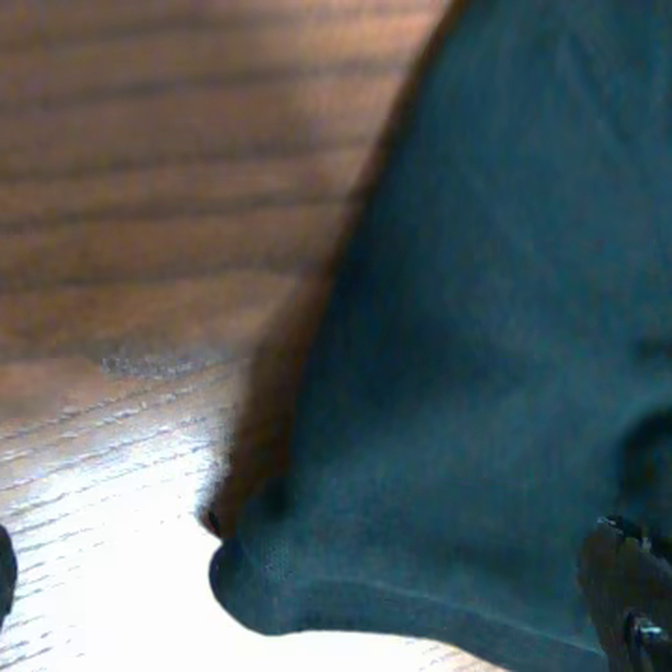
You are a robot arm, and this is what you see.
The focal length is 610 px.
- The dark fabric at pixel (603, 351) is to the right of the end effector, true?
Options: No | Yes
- Yes
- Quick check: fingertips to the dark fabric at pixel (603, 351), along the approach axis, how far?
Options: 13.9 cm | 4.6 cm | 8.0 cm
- 8.0 cm
